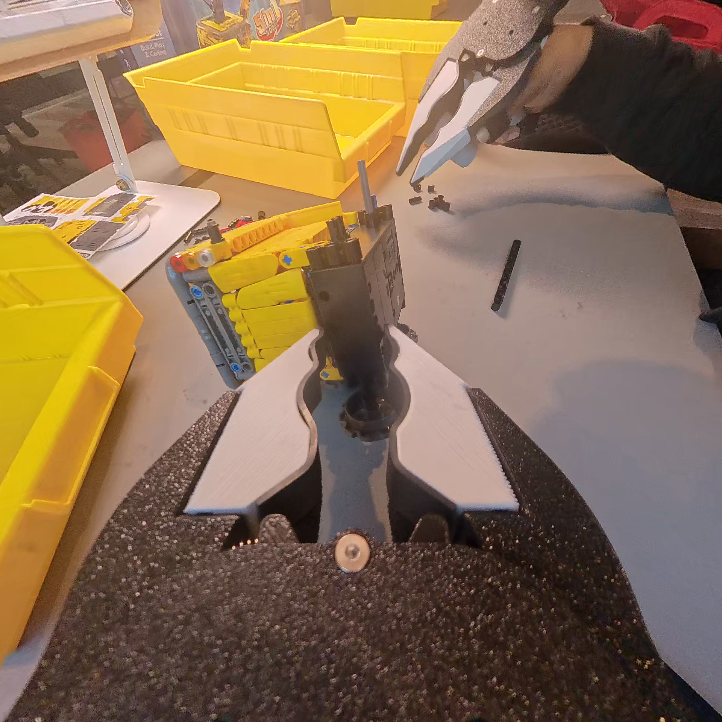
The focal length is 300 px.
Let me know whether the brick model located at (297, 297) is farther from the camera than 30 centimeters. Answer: no
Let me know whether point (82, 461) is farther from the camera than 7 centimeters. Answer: yes
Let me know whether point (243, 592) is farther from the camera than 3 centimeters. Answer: yes
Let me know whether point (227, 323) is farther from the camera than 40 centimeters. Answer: no
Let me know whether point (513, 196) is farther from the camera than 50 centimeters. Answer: no
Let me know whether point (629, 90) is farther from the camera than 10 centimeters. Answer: yes
